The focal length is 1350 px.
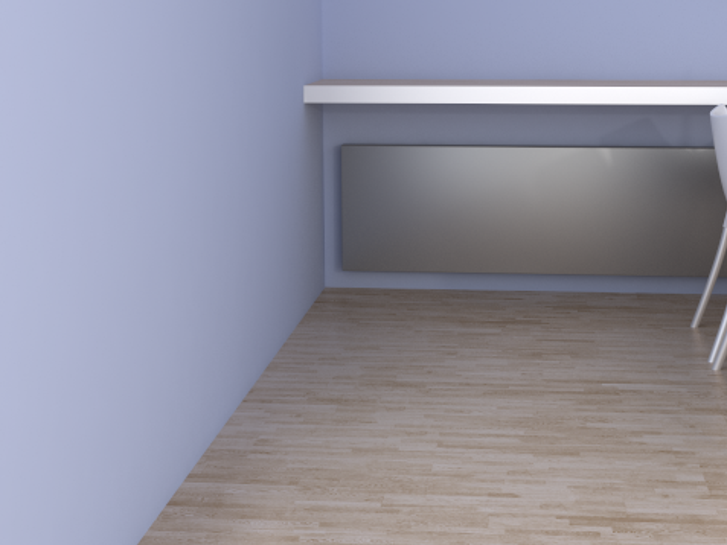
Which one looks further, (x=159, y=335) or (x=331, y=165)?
(x=331, y=165)

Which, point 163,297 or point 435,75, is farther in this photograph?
point 435,75

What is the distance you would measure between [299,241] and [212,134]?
1.39 meters

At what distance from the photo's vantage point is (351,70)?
5.31 metres

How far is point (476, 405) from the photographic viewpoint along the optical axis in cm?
385

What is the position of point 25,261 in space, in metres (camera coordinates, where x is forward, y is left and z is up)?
(2.21, 0.55, 0.02)

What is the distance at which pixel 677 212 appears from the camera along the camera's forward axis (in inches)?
204

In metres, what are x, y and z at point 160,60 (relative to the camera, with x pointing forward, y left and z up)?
(2.99, 0.45, 0.47)

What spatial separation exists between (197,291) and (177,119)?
0.46 metres

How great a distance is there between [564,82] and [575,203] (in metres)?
0.50

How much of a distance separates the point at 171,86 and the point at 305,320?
194 centimetres

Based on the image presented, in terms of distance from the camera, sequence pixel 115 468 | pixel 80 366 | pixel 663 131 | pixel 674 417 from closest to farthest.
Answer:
pixel 80 366 < pixel 115 468 < pixel 674 417 < pixel 663 131

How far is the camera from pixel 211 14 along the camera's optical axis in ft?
11.3

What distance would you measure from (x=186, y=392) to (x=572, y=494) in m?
0.95

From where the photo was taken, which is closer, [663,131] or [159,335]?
[159,335]

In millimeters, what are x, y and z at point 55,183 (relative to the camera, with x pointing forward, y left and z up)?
(2340, 530, 154)

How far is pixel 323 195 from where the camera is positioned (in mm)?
5415

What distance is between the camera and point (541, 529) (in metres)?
2.94

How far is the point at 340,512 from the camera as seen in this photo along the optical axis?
3050 millimetres

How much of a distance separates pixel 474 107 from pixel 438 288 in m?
0.74

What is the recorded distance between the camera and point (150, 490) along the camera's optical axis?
2.97m

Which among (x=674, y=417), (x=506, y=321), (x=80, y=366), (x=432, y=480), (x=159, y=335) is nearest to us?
(x=80, y=366)

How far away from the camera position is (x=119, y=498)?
9.01ft
